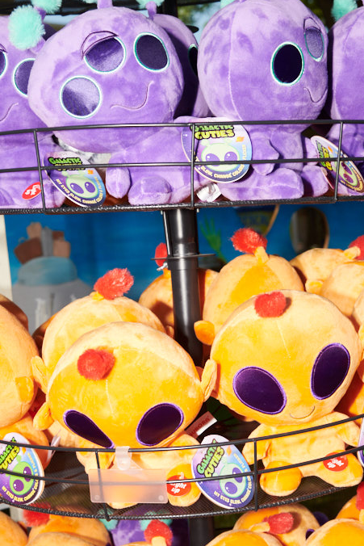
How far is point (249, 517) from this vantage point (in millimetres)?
1048

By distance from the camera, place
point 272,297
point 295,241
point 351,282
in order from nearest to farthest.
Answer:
1. point 272,297
2. point 351,282
3. point 295,241

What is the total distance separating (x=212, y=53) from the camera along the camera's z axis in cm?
84

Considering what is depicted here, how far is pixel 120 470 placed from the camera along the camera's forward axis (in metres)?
0.75

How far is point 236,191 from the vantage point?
80cm

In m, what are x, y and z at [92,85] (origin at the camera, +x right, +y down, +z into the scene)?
(-0.10, -0.21, 0.80)

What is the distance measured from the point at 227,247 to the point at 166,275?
1.01 metres

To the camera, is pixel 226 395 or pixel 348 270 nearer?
pixel 226 395

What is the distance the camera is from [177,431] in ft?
2.57

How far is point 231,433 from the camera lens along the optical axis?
0.95 m

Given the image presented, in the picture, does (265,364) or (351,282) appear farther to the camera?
(351,282)

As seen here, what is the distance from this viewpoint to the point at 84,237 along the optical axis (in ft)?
6.08

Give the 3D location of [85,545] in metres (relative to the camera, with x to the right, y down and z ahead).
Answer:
(-0.14, 0.39, 0.99)

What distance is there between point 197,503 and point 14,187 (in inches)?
17.2

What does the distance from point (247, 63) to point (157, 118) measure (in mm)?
118

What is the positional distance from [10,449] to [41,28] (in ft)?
1.67

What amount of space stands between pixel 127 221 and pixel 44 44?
1.07 m

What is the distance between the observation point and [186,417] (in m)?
0.77

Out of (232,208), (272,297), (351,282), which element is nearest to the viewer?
(272,297)

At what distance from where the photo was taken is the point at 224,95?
2.74ft

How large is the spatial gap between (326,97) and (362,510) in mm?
556

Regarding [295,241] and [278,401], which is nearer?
[278,401]

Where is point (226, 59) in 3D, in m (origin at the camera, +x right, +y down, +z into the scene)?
(0.05, -0.24, 0.82)
